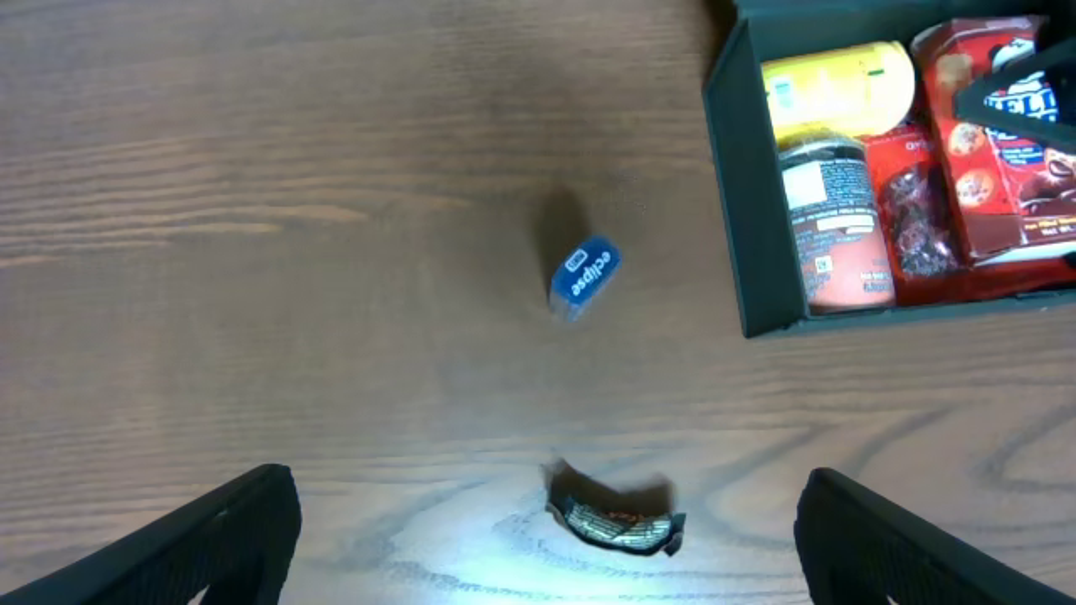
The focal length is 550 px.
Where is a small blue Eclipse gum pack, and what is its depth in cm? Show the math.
Location: (584, 276)
Opposite edges: (565, 260), (599, 291)
Span in the image = √((599 − 565)² + (291 − 260)²) = 46 px
Physical span ≈ 2.4 cm
Distance = focal length × physical span / span in the image = 550 × 2.4 / 46 = 28.7 cm
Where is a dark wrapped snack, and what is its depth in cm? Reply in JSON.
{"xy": [617, 521], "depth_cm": 31.2}
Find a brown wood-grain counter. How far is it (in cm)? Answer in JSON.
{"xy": [253, 252], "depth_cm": 37.0}
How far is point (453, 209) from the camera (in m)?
0.375
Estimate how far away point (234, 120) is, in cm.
38.6
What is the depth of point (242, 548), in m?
0.081
